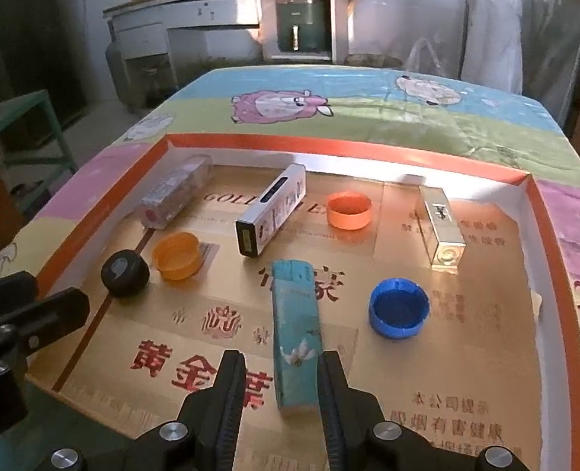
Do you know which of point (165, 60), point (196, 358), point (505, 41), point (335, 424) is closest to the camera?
point (335, 424)

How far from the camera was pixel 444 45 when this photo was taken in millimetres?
1645

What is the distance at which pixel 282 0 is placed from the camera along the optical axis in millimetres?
1420

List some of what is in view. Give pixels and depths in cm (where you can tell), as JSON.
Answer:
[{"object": "black round lid", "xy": [125, 273], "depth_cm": 20.0}, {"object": "shallow orange-rimmed cardboard tray", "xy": [488, 345], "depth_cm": 16.4}, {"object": "orange cap", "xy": [176, 257], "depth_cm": 20.8}, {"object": "blue cap", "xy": [399, 307], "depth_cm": 17.5}, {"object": "teal box", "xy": [295, 335], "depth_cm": 16.4}, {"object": "clear box", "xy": [175, 190]}]

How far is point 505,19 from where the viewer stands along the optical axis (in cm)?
93.4

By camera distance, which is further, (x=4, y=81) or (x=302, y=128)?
(x=4, y=81)

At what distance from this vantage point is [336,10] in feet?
4.298

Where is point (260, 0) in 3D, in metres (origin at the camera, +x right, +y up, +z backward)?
(-0.122, 1.027, -1.351)

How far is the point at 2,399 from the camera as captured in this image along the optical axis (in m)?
0.073

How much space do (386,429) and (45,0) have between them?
2960 millimetres

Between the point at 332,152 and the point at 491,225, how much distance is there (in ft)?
0.416

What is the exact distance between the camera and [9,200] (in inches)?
10.58

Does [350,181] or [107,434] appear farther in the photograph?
[350,181]

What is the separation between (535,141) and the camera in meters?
0.338

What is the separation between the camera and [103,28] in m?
2.052

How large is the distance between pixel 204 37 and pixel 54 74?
1.277m

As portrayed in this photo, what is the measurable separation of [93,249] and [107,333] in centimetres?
7.0

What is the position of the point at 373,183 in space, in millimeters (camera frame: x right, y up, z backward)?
(63, 40, -270)
